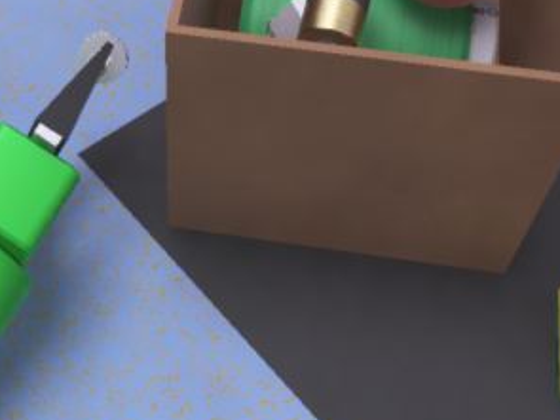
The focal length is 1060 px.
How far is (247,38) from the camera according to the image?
49.1cm

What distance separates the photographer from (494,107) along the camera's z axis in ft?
1.675

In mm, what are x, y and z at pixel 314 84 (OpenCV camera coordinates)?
(16, -60, 510)

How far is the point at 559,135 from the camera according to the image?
523mm

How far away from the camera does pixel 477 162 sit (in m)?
0.547

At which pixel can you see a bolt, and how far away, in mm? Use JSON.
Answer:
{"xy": [114, 61], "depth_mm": 591}

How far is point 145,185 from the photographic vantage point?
646 mm

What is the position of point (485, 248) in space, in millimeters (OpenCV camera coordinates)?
(116, 22, 613)

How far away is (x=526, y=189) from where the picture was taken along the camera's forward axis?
561 mm

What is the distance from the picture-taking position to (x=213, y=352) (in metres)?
0.591

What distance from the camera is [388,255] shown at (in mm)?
631
